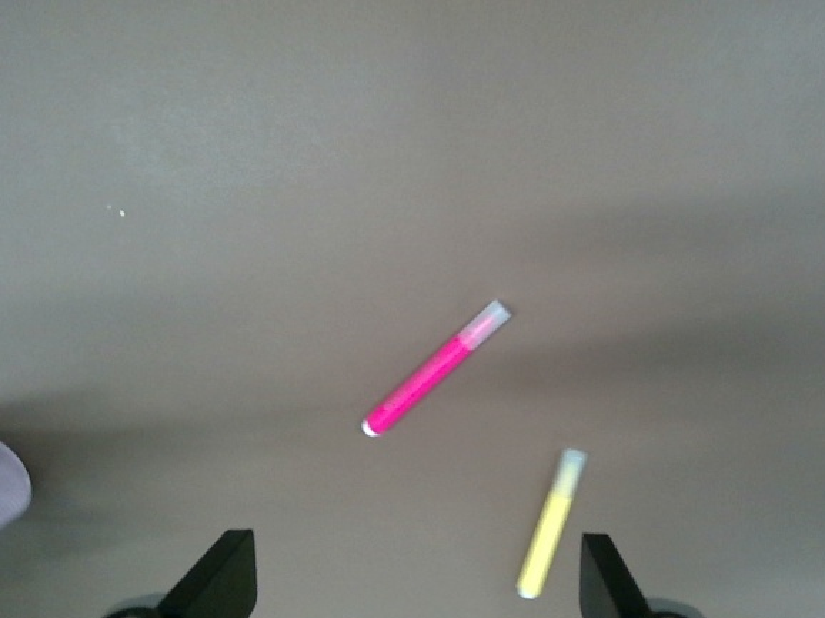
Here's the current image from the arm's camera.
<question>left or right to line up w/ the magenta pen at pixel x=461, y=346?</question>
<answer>right</answer>
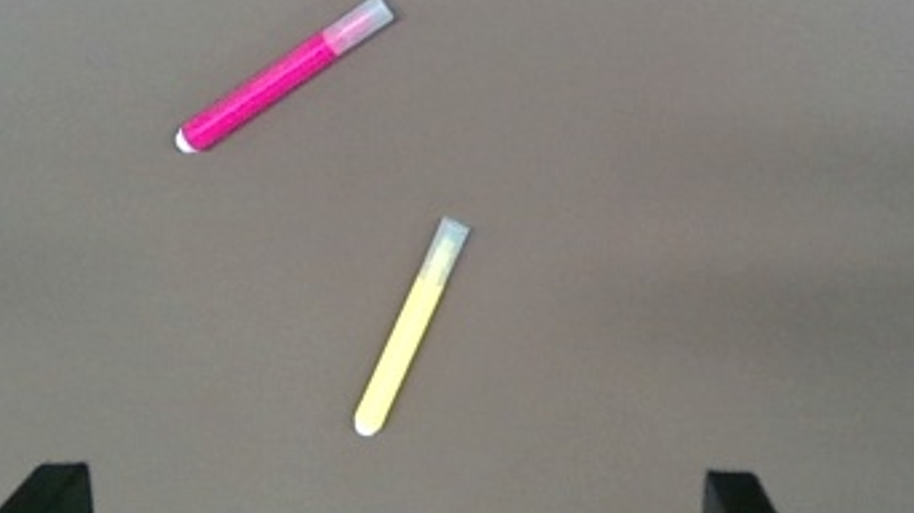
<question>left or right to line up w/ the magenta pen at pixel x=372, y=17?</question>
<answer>left</answer>
